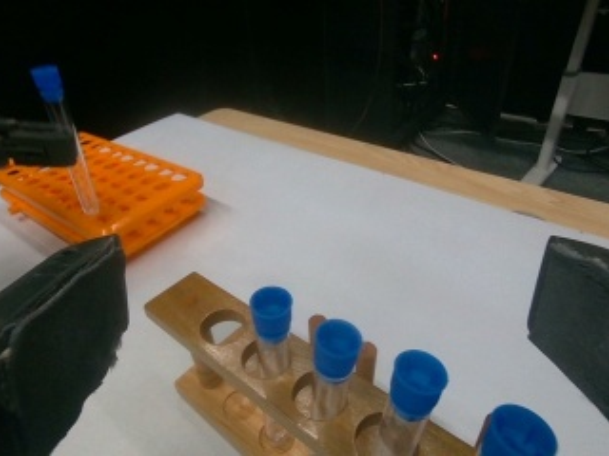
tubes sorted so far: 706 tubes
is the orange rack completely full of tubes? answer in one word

no

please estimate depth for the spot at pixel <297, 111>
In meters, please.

1.721 m.

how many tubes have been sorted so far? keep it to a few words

706 tubes

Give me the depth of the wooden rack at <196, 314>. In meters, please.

0.207 m.

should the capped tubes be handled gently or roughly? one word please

gently

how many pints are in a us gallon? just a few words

8 pints

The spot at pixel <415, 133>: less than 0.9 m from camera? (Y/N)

N.

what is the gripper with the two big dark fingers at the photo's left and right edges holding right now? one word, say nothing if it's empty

nothing

